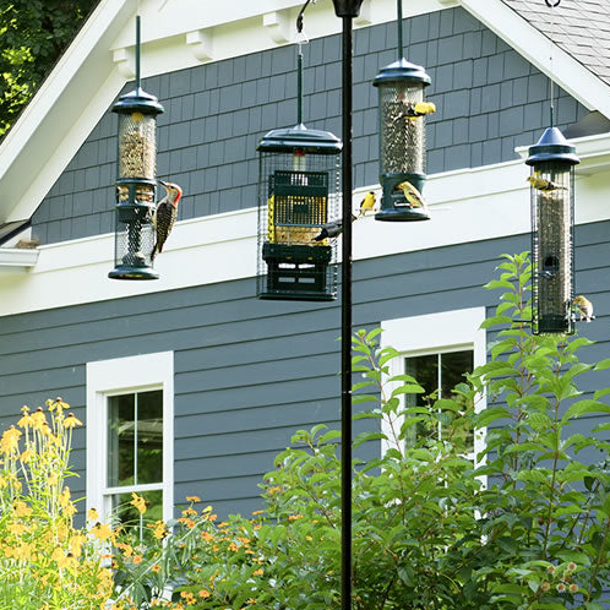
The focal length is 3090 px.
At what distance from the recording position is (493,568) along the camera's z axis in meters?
12.7

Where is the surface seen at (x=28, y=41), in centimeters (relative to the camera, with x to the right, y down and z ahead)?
(-301, -288, 3378)

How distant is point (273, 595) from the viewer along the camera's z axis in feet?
43.8

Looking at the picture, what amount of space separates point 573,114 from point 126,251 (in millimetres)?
4293

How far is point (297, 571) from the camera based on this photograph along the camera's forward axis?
13448 mm

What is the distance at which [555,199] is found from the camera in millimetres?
14211

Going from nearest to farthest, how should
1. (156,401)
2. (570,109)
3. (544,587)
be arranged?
(544,587)
(570,109)
(156,401)

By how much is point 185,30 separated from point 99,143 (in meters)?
1.80

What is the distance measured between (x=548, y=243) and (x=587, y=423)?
3.32 m

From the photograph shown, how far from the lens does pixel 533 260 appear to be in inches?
587

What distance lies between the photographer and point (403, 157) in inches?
502

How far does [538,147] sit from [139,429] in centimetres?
965

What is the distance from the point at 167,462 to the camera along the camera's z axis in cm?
2194

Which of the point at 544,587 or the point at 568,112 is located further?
the point at 568,112

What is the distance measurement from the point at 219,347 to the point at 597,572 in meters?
8.70

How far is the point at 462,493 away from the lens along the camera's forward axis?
43.4ft

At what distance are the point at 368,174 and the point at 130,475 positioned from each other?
3.64m

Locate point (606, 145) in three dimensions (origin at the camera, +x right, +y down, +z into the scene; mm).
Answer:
(1617, -856, 16523)

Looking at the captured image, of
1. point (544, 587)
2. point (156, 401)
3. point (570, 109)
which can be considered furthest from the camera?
point (156, 401)

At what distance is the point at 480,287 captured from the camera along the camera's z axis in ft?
60.6

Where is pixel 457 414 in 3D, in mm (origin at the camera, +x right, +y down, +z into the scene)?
(738, 530, 14922)

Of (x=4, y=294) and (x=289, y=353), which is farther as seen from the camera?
(x=4, y=294)
